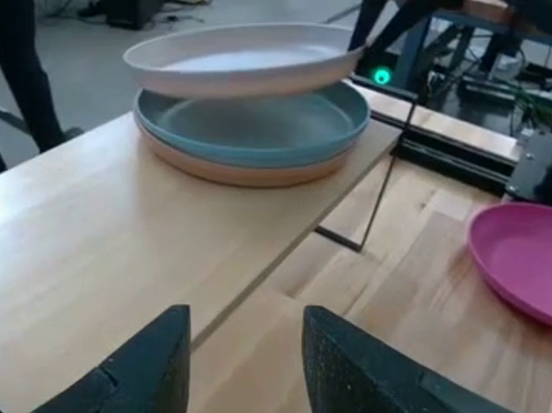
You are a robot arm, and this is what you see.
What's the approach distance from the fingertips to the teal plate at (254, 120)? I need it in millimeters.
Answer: About 320 mm
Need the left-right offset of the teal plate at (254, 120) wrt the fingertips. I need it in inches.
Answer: Right by 1.1 in
